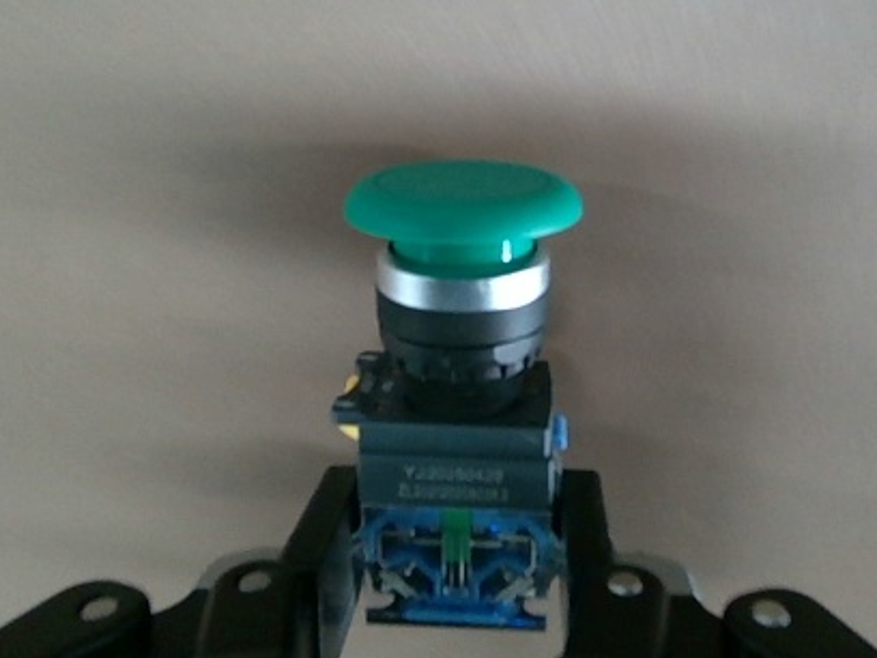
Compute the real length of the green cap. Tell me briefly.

About 1.5 inches.

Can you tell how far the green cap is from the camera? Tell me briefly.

5.1 inches, roughly.

